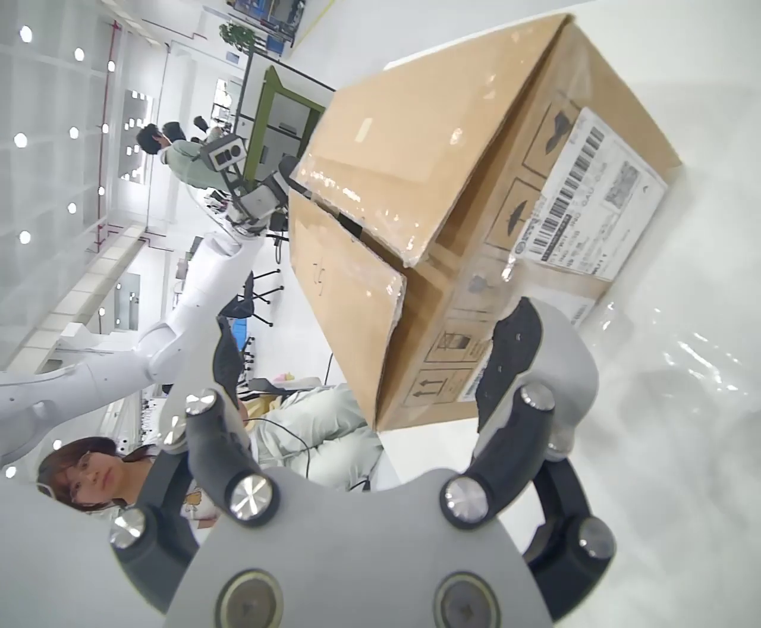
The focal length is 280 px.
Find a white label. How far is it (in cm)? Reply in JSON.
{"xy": [601, 192], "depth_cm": 15.2}
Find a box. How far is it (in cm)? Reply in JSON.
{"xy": [497, 166], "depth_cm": 12.5}
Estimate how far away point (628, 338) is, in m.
0.190
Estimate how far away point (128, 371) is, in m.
0.530
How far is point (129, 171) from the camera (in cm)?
522.3
